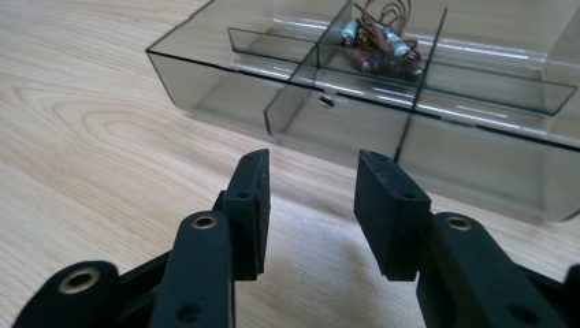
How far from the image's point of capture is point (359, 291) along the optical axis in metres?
0.107

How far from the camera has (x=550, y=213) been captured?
108 mm

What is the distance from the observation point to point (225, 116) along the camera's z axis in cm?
15.7

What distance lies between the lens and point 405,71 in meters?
0.171

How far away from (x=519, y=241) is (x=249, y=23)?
7.75 inches

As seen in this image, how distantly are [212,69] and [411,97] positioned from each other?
10.7 cm

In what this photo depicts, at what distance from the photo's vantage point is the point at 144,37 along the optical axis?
0.797 feet

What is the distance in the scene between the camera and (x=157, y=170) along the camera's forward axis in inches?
5.96

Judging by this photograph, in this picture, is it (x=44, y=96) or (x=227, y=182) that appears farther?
(x=44, y=96)

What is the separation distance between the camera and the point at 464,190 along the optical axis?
0.125 meters

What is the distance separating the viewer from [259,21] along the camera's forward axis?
0.710 feet

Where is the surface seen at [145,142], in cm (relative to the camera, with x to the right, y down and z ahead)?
(-8.0, -1.2, 16.5)

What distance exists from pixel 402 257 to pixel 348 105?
56 mm

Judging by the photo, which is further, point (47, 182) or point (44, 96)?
point (44, 96)

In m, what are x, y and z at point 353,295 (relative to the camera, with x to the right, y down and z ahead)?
(0.023, 0.047, 0.106)

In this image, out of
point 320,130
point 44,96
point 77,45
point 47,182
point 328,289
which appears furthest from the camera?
point 77,45

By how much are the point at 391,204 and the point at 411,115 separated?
39 mm
